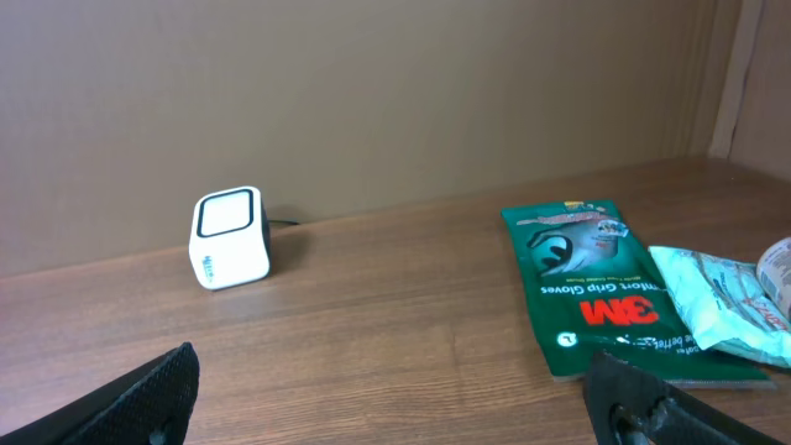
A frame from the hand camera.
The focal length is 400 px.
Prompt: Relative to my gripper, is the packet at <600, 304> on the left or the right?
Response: From what I can see, right.

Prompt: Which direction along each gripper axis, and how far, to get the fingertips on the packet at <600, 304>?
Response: Move 181 mm right, 140 mm down and 217 mm forward.

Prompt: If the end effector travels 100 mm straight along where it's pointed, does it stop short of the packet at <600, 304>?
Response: yes

